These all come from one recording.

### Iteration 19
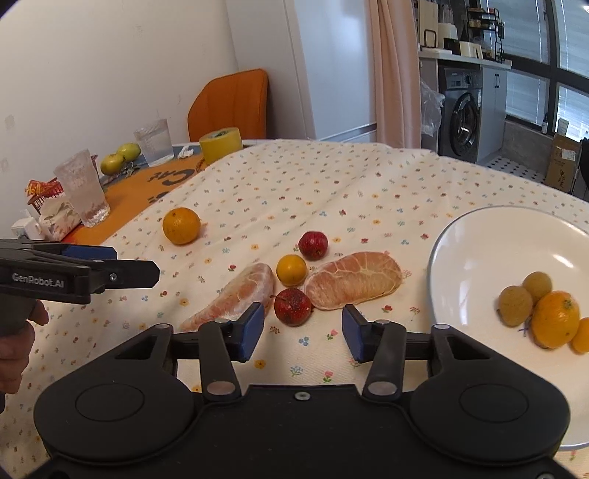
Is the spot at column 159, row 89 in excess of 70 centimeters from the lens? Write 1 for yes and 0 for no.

1

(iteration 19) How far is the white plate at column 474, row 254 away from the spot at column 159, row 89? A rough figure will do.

approx. 133 centimeters


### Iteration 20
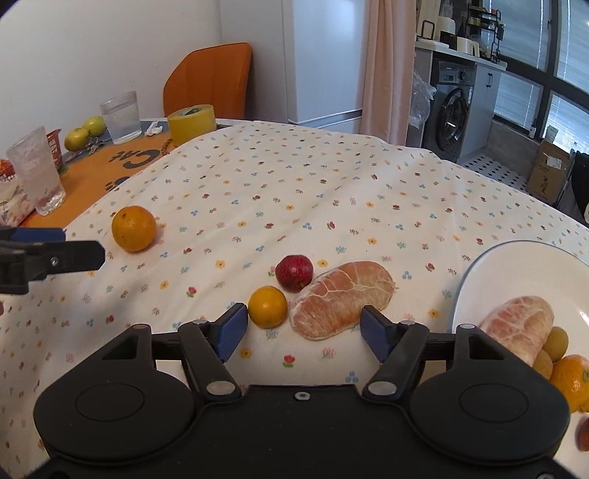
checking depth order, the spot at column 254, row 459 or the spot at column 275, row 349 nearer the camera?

the spot at column 254, row 459

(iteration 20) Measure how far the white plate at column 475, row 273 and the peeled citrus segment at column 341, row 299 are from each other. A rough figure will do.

approx. 9 centimeters

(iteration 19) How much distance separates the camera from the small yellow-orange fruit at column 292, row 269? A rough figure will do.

approx. 21 centimeters


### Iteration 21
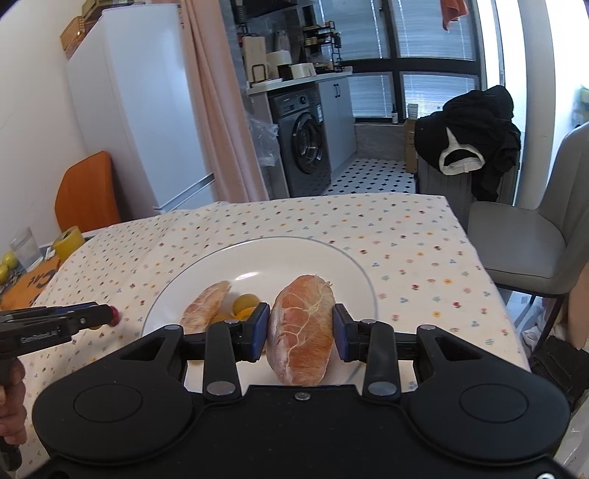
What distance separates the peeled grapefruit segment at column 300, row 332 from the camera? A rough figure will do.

approx. 12 centimeters

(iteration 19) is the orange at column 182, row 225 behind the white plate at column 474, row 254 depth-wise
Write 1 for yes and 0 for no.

1


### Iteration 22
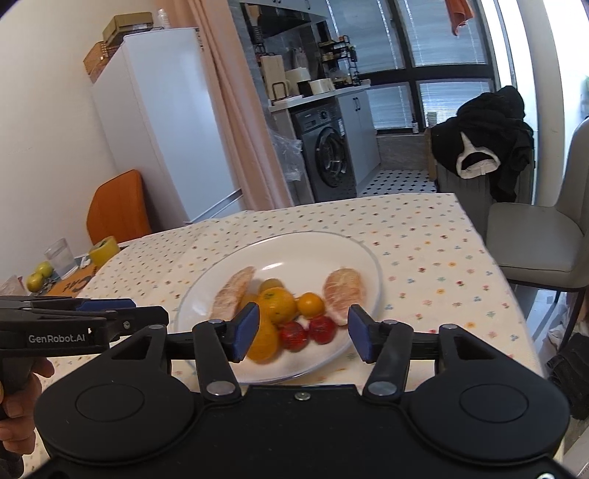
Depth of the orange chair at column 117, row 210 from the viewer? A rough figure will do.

approx. 108 centimeters


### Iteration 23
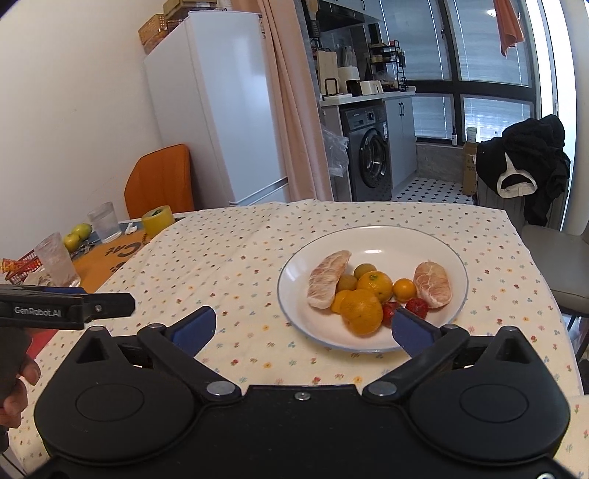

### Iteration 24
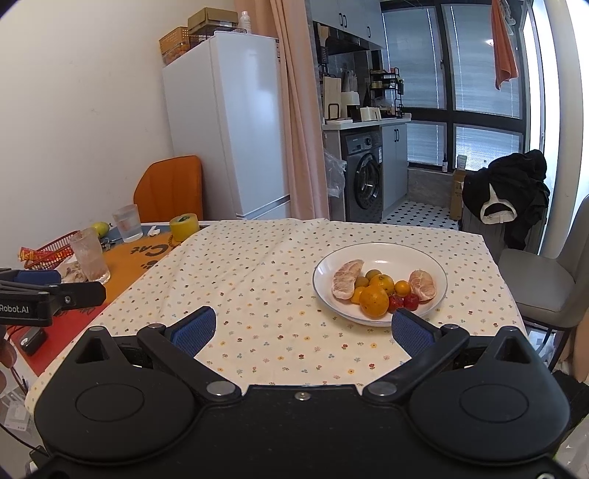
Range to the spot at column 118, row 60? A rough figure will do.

approx. 96 centimeters

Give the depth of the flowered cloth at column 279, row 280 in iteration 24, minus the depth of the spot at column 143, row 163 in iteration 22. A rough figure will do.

-53 centimeters

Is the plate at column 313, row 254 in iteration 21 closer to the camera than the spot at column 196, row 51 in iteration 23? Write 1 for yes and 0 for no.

1

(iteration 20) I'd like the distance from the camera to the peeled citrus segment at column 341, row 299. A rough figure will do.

approx. 15 centimeters

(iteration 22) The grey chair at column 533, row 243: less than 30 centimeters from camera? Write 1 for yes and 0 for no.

0

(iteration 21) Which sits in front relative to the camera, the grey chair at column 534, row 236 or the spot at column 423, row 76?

the grey chair at column 534, row 236

